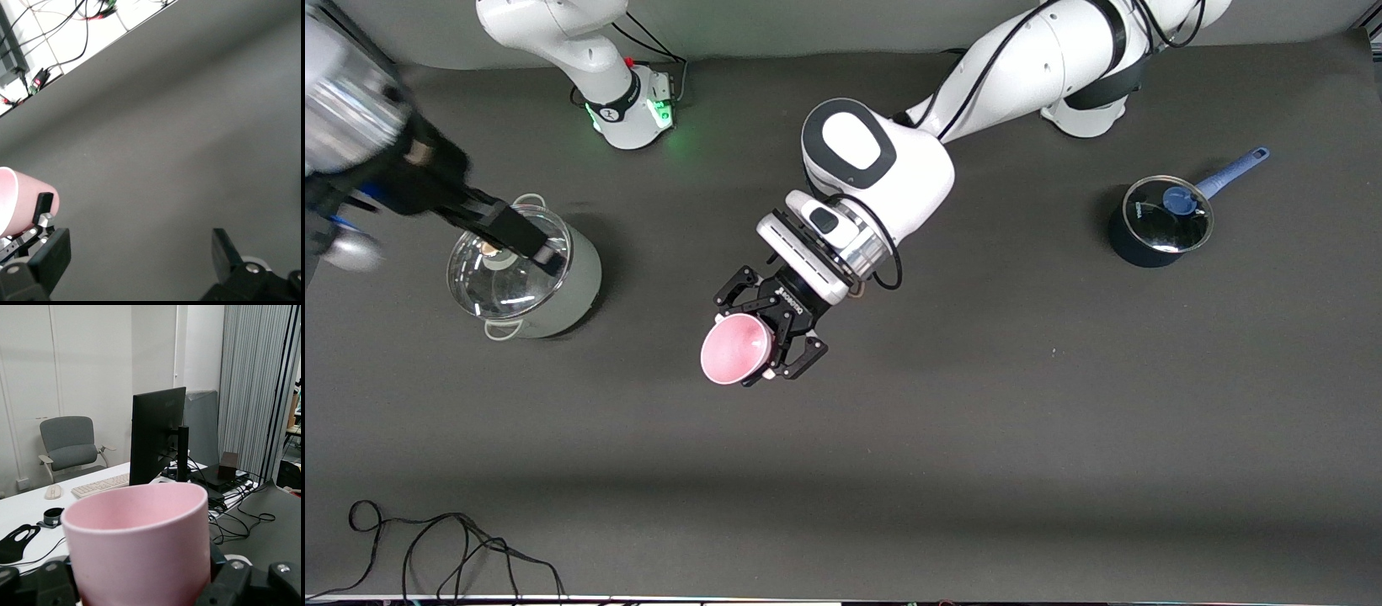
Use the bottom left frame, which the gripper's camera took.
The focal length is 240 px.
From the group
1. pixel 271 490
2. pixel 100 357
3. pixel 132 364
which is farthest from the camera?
pixel 132 364

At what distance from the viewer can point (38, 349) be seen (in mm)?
1988

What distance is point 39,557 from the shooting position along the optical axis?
73.3cm

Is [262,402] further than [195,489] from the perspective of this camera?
Yes

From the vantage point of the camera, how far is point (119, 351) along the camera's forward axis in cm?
247.9

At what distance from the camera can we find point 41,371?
2.044m

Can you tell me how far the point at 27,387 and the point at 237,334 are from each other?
1.904 meters

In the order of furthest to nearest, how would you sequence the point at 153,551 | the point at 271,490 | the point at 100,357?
1. the point at 100,357
2. the point at 271,490
3. the point at 153,551

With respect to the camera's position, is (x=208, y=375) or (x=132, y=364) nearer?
(x=208, y=375)

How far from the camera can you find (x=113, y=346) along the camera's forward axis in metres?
2.420

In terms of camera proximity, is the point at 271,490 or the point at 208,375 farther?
the point at 208,375

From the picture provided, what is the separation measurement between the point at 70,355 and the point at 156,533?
237.1 centimetres

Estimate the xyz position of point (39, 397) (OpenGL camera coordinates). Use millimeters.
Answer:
(-925, 482, -2087)

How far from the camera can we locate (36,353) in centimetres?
198.8

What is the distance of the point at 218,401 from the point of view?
8.464ft

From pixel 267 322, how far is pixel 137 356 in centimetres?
125.5

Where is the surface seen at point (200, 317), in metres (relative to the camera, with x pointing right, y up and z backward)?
(0.435, 1.210, -2.105)

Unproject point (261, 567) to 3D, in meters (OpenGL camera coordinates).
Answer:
(0.322, -0.326, -0.678)

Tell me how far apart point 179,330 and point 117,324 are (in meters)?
0.677

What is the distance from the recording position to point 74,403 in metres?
2.301

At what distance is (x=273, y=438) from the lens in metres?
1.120

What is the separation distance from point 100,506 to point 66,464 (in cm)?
206.8

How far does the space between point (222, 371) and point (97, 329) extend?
4.142ft
